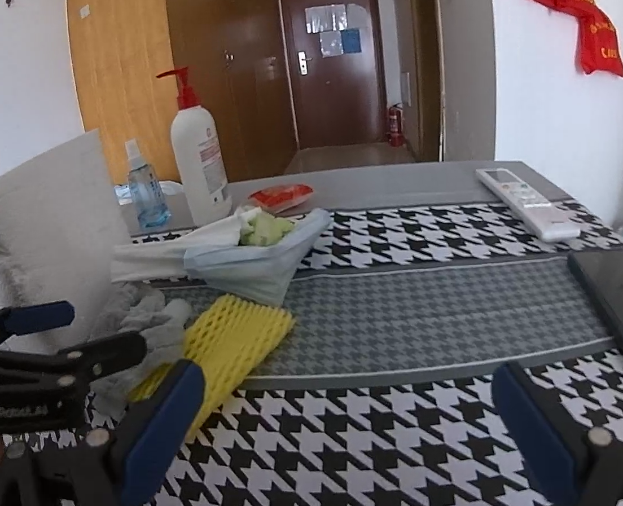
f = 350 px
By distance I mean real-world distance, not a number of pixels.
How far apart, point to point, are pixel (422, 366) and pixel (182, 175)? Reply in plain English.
My estimate is 33.2 cm.

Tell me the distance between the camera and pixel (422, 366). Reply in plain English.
Close to 19.1 cm.

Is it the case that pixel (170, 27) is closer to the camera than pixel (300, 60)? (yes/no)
yes

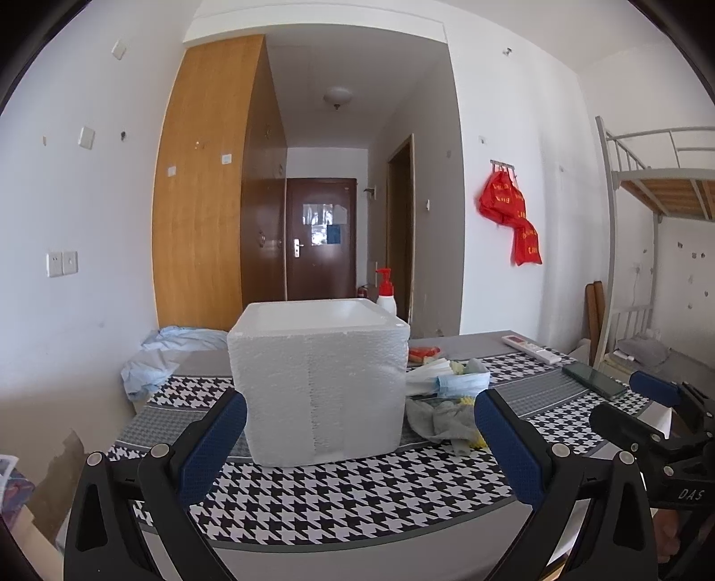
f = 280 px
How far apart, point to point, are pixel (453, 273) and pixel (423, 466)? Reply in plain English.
My estimate is 151.4 cm.

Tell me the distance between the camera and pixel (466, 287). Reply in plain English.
Close to 154.6 cm.

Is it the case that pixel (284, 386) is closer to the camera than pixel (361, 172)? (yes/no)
yes

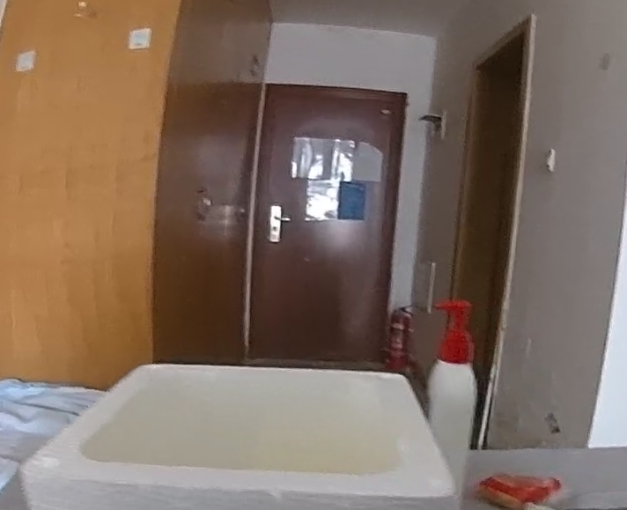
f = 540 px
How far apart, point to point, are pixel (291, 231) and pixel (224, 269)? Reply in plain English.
My estimate is 121.5 cm.

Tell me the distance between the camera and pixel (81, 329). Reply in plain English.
Close to 144.5 cm.

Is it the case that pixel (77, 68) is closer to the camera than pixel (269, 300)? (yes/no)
yes

